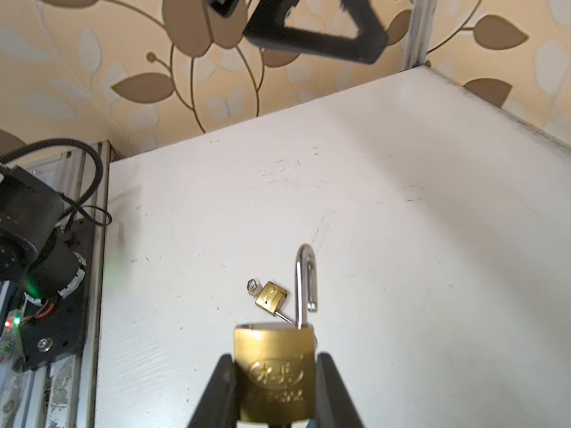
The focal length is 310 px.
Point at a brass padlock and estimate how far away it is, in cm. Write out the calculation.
Position in the image: (273, 349)
Endpoints: (234, 333), (314, 334)
Size in the image = √((314 - 234)² + (334 - 333)²) = 80 px
Actual size ≈ 2.4 cm
Depth = focal length × actual size / size in the image = 310 × 2.4 / 80 = 9.3 cm
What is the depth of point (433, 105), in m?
0.593
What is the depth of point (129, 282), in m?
0.395
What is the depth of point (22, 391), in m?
0.313
